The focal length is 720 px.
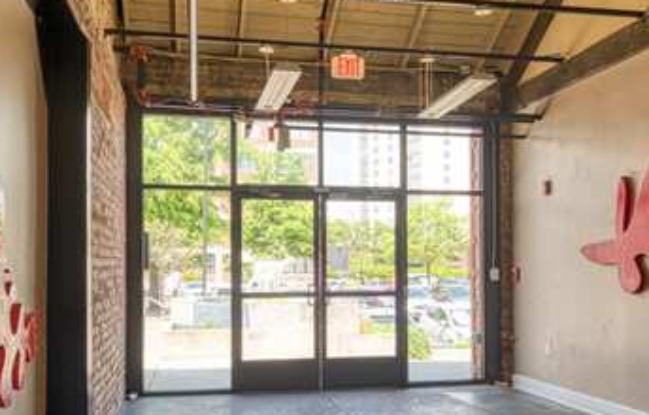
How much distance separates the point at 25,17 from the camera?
4.20 m

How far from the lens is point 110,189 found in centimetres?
633

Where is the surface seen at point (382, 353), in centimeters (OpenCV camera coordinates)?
(68, 174, 853)

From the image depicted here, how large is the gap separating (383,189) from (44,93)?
185 inches

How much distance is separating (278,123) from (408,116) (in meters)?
1.56

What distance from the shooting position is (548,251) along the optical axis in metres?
7.95

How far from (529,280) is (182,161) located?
4224 millimetres

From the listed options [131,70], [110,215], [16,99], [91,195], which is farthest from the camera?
[131,70]

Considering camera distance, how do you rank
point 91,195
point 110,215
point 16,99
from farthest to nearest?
point 110,215 → point 91,195 → point 16,99

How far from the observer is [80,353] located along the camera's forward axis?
4.71m

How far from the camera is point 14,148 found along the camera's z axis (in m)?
3.94

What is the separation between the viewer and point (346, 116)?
8455 millimetres

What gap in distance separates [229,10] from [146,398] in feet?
13.9

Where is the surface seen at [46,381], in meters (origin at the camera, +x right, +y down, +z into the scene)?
(-1.80, 1.13, 4.67)

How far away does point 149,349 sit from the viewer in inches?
315

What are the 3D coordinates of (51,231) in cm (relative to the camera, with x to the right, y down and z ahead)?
(-177, 16, 471)

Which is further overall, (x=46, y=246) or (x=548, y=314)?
(x=548, y=314)

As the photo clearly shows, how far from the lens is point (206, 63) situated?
821cm

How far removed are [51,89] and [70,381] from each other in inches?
75.3

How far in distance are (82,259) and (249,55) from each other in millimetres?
4174

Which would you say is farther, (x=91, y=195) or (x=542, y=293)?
(x=542, y=293)

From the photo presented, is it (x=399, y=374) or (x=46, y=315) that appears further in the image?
(x=399, y=374)

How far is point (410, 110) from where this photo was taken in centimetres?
872
